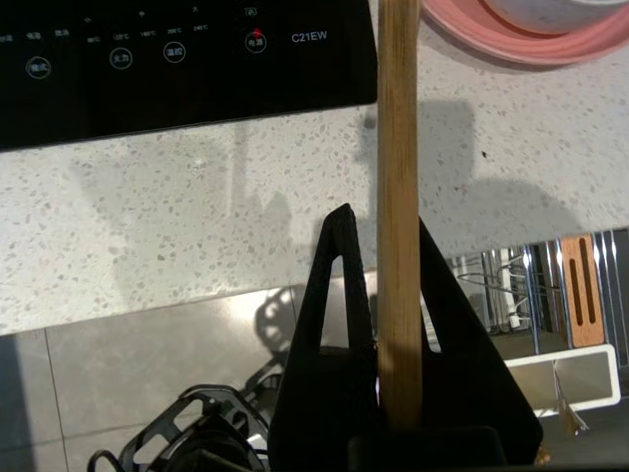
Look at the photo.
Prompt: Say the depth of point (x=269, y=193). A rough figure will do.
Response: 27 centimetres

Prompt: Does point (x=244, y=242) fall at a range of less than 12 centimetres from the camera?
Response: no

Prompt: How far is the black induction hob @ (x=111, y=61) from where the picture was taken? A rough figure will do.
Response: 26 centimetres

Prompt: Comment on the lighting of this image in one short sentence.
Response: Indoor light from above casts soft shadows on the counter and floor.

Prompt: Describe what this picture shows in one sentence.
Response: A black gripper holds a long wooden stick over the edge of a speckled white countertop with a black cooktop and pink dishware on it, above a tiled floor and an open drawer of utensils.

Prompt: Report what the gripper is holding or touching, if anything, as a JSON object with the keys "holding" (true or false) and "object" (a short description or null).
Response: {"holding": true, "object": "long wooden stick"}

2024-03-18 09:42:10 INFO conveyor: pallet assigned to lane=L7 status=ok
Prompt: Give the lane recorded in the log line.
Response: L7

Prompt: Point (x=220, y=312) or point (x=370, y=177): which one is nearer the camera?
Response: point (x=370, y=177)

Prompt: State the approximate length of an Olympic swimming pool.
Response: 50 metres

